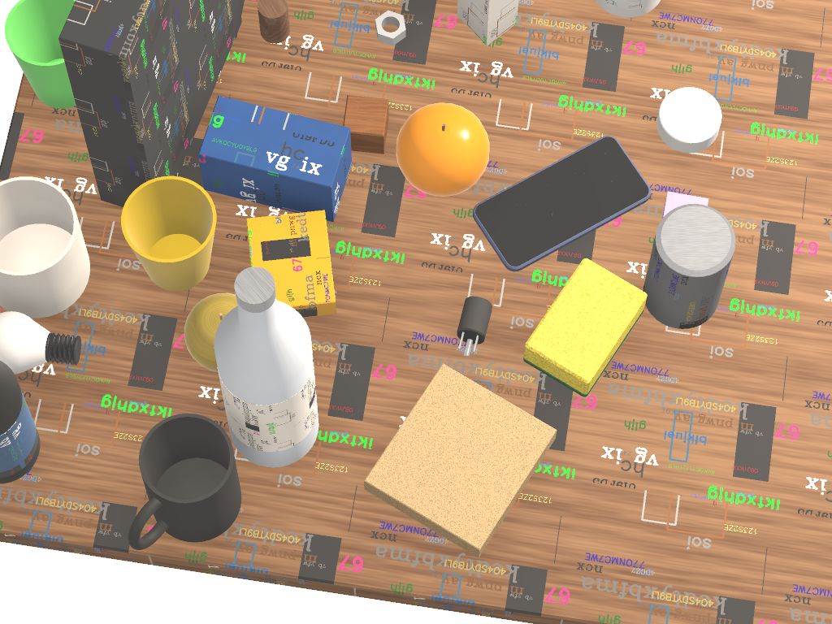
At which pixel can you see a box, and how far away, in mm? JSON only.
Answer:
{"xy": [144, 82], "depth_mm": 1977}

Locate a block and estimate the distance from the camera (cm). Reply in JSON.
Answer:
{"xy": [367, 123], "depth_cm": 216.7}

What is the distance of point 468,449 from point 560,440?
0.08m

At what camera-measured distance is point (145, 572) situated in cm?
285.7

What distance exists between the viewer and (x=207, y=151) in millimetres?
2117

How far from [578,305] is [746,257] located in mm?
167

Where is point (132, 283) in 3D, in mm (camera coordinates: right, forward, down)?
(-247, 2148, -25)

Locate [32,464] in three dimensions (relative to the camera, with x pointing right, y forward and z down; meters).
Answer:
(-0.322, 2.080, 0.128)

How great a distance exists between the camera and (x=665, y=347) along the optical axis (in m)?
2.13

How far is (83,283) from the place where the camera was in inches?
84.05

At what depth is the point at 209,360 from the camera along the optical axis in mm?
2074

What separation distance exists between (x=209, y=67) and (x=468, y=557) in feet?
1.61

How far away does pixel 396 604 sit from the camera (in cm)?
284.4

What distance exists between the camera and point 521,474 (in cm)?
205.7

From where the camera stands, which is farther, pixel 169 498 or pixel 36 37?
pixel 36 37

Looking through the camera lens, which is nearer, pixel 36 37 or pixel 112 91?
pixel 112 91

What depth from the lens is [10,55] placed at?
311.6cm

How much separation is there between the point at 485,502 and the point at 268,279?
13.17 inches
